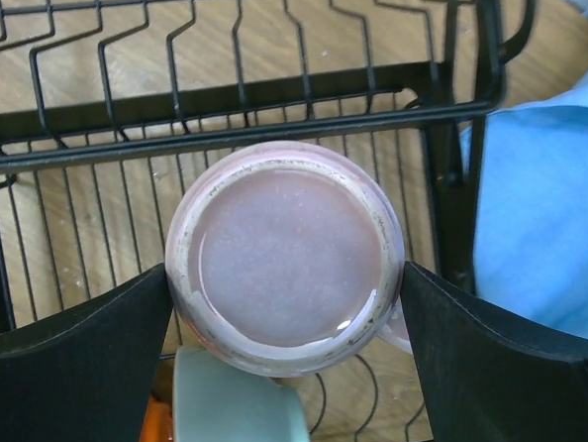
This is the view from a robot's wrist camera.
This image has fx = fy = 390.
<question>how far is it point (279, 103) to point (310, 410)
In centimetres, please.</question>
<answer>21.6</answer>
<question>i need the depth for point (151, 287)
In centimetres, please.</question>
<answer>12.7</answer>
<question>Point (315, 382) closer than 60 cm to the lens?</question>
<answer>yes</answer>
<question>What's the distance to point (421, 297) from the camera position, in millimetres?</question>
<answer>121</answer>
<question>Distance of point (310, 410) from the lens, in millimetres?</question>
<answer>283</answer>
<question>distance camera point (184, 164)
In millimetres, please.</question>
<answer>266</answer>
